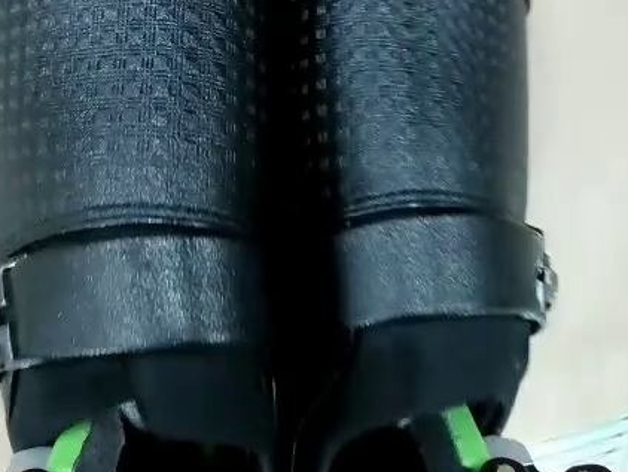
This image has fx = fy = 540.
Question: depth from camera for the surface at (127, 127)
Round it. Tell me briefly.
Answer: Seen from the camera, the surface at (127, 127) lies at a depth of 10 cm.

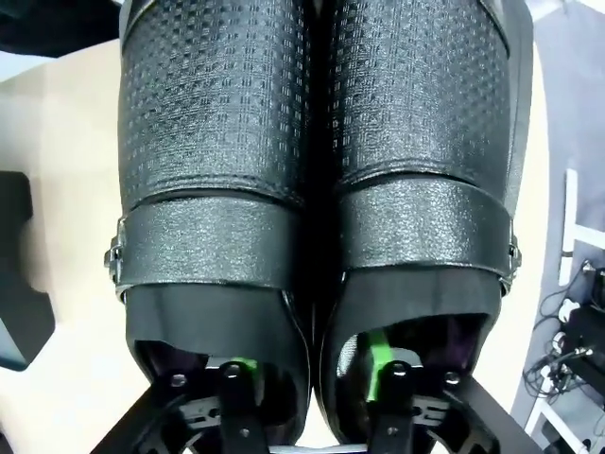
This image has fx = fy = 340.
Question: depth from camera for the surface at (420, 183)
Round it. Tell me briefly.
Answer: Seen from the camera, the surface at (420, 183) lies at a depth of 9 cm.

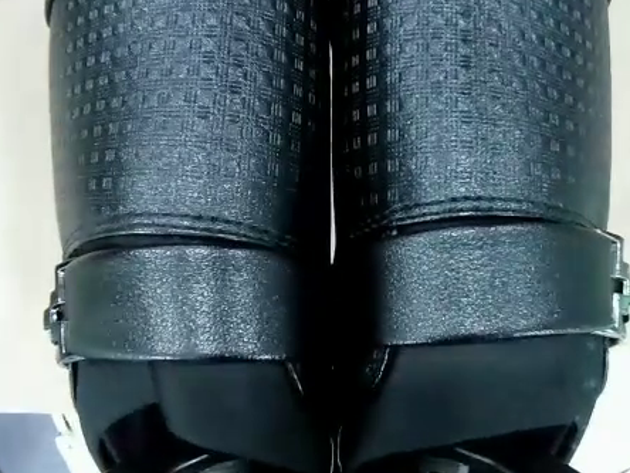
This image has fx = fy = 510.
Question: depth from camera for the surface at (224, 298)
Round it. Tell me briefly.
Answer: Seen from the camera, the surface at (224, 298) lies at a depth of 9 cm.

